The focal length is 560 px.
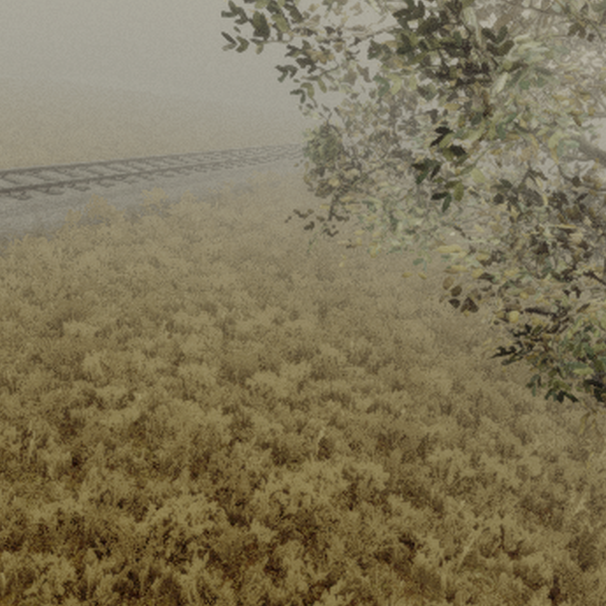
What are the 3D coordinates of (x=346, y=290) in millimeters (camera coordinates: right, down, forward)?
(1033, -304, 13271)

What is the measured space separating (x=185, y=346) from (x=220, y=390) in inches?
53.6

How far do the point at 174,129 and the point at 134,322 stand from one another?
26.0 metres

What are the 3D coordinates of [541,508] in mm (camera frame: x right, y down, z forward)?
(3326, 2854, 7913)

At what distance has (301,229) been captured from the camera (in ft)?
61.1

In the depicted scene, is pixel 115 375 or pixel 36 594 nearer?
pixel 36 594

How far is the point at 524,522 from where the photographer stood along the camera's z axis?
770 centimetres

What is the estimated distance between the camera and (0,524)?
19.1 feet

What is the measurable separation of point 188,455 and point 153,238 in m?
9.13

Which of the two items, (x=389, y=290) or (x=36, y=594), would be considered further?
(x=389, y=290)

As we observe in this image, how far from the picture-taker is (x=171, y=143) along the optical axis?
1173 inches

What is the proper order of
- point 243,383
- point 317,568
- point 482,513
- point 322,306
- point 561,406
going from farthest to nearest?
point 322,306 > point 561,406 > point 243,383 > point 482,513 > point 317,568

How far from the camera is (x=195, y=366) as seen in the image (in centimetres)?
872

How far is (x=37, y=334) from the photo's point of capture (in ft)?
30.5

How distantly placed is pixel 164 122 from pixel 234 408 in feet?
100

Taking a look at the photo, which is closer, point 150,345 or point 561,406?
point 150,345

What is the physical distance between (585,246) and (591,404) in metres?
5.48

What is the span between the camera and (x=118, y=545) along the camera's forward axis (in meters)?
5.68

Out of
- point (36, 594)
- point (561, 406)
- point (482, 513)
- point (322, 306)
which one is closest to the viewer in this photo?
point (36, 594)

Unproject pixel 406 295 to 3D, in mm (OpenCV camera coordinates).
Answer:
(2498, -184, 13590)

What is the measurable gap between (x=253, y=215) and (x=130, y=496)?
12.4 meters

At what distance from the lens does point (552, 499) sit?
7979 mm

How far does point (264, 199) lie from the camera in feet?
70.9
